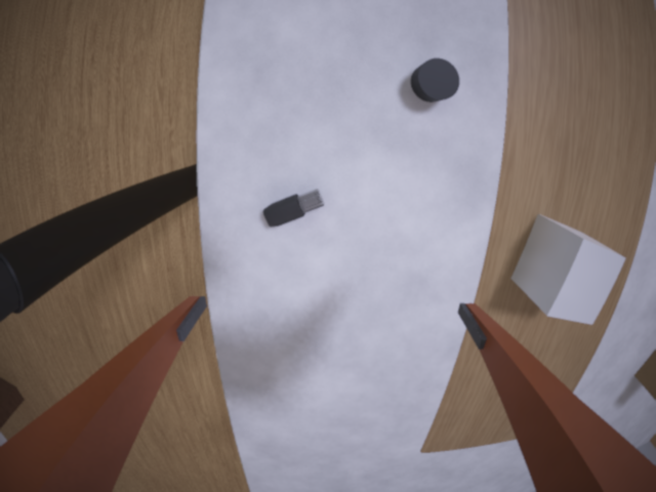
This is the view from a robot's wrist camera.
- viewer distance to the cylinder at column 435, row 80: 16.6 cm
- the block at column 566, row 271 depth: 17.2 cm
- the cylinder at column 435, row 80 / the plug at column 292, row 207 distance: 12.2 cm
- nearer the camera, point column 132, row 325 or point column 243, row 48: point column 243, row 48
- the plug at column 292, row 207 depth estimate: 20.5 cm
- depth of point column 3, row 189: 88.7 cm
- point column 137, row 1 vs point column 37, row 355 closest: point column 137, row 1
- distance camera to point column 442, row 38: 17.3 cm
